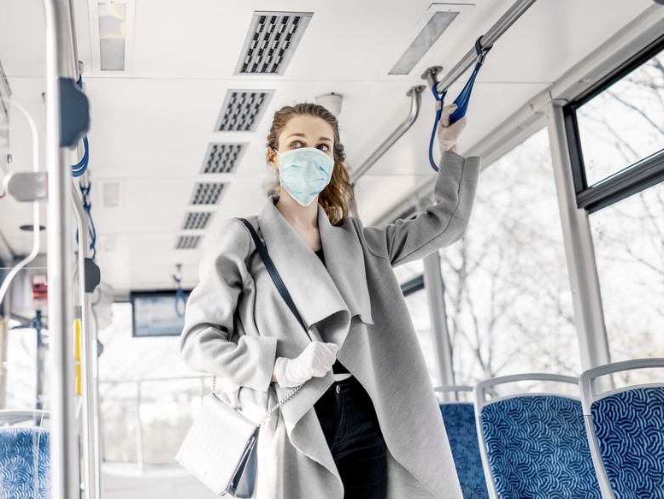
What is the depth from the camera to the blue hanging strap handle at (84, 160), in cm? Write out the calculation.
Opposite edges: (82, 74), (74, 177)
True span parallel to the image plane ≈ 37.0 cm
Apparent span = √((82 - 74)² + (177 - 74)²) = 103 px
Focal length ≈ 770 px
Depth = focal length · true span / apparent span = 770 · 37.0 / 103 = 276.6 cm
